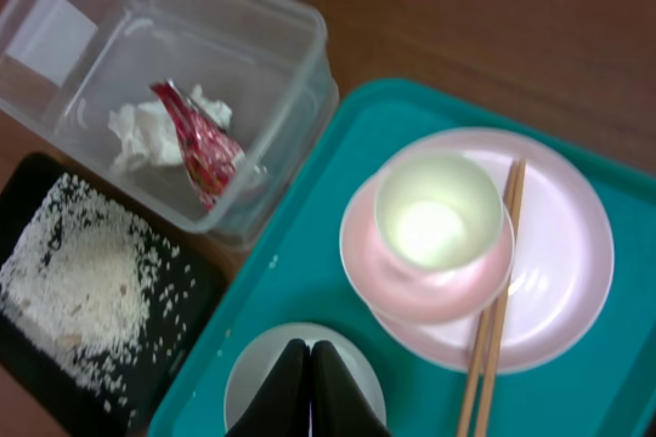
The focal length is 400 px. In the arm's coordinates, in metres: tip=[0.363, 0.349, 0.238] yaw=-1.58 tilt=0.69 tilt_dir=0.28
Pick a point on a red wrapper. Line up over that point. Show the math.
Red wrapper: at (213, 153)
Going straight down, the gripper lands at: (378, 324)
Offset right in the picture ≈ -0.145 m
Offset up in the picture ≈ 0.154 m
Picture right, in the arm's axes = (cos(yaw), sin(yaw)) = (cos(-1.58), sin(-1.58)) = (-0.009, -1.000)
Picture up, in the arm's axes = (-sin(yaw), cos(yaw)) = (1.000, -0.009)
Move = offset right × picture right + offset up × picture up = -0.145 × (-0.009, -1.000) + 0.154 × (1.000, -0.009) = (0.155, 0.144) m
Goal = tip + move = (0.363, 0.349) + (0.155, 0.144) = (0.518, 0.493) m
Distance to move = √(0.155² + 0.144²) = 0.212 m
Lined up already (within 0.02 m)? 0.212 ≥ 0.02, so no
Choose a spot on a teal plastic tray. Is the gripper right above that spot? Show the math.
Teal plastic tray: at (592, 393)
Going straight down, the gripper lands at: (378, 324)
Offset right in the picture ≈ 0.148 m
Offset up in the picture ≈ -0.047 m
Picture right, in the arm's axes = (cos(yaw), sin(yaw)) = (cos(-1.58), sin(-1.58)) = (-0.009, -1.000)
Picture up, in the arm's axes = (-sin(yaw), cos(yaw)) = (1.000, -0.009)
Move = offset right × picture right + offset up × picture up = 0.148 × (-0.009, -1.000) + (-0.047) × (1.000, -0.009) = (-0.048, -0.148) m
Goal = tip + move = (0.363, 0.349) + (-0.048, -0.148) = (0.315, 0.201) m
Distance to move = √((-0.048)² + (-0.148)²) = 0.156 m
Lined up (within 0.02 m)? 0.156 ≥ 0.02, so no
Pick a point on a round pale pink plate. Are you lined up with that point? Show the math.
Round pale pink plate: at (564, 250)
Going straight down, the gripper lands at: (378, 324)
Offset right in the picture ≈ 0.137 m
Offset up in the picture ≈ 0.053 m
Picture right, in the arm's axes = (cos(yaw), sin(yaw)) = (cos(-1.58), sin(-1.58)) = (-0.009, -1.000)
Picture up, in the arm's axes = (-sin(yaw), cos(yaw)) = (1.000, -0.009)
Move = offset right × picture right + offset up × picture up = 0.137 × (-0.009, -1.000) + 0.053 × (1.000, -0.009) = (0.052, -0.137) m
Goal = tip + move = (0.363, 0.349) + (0.052, -0.137) = (0.415, 0.212) m
Distance to move = √(0.052² + (-0.137)²) = 0.147 m
Lined up (within 0.02 m)? 0.147 ≥ 0.02, so no
